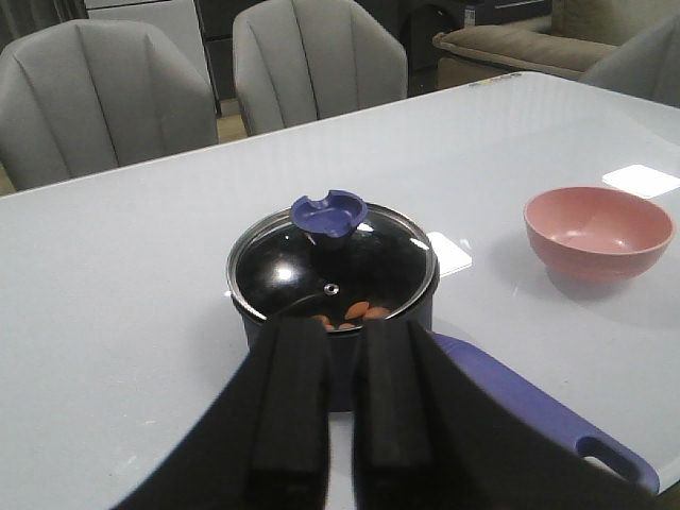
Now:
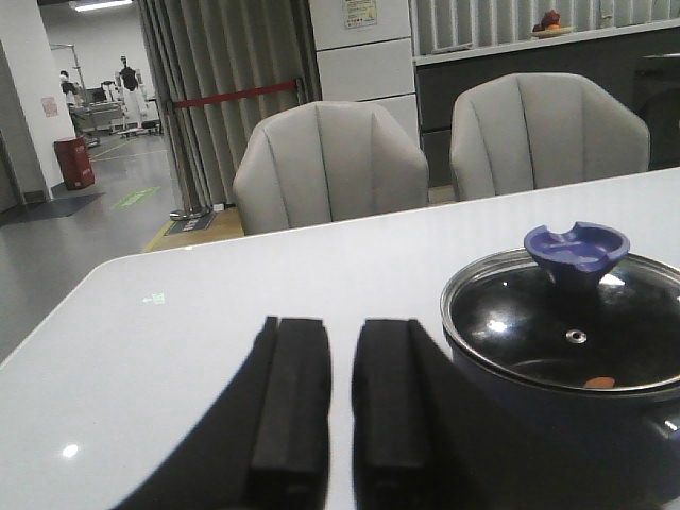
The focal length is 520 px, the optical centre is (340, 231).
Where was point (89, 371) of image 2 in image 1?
out of view
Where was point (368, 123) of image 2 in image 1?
[142, 47]
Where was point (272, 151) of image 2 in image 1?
[29, 81]
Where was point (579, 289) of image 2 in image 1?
[334, 247]
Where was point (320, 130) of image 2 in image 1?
[86, 55]
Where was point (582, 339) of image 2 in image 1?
[336, 290]
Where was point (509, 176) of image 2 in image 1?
[293, 99]
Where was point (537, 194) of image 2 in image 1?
[311, 128]
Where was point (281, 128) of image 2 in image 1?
[36, 53]
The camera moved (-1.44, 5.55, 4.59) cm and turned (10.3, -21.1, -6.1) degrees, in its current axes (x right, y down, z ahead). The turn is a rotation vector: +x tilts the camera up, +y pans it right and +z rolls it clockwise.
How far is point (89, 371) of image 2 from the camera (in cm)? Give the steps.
In image 1: out of view, so can't triangulate
Estimated depth ≈ 53.0 cm
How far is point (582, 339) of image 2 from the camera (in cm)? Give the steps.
In image 1: (336, 290)
Lens distortion: small
Without the rotation = (336, 290) rotated by (-10.3, 21.1, 6.1) degrees = (527, 406)
Disparity in y = 406 - 339 = 67 px
Pixels from centre = 406 - 231 = 175 px
Depth = (focal length * move down - pixels from centre * move ahead) / disparity = (520 * 5.55 - 175 * 4.59) / 67 = (2886 - 803.25) / 67 = 2082.75 / 67 = 31.1 cm
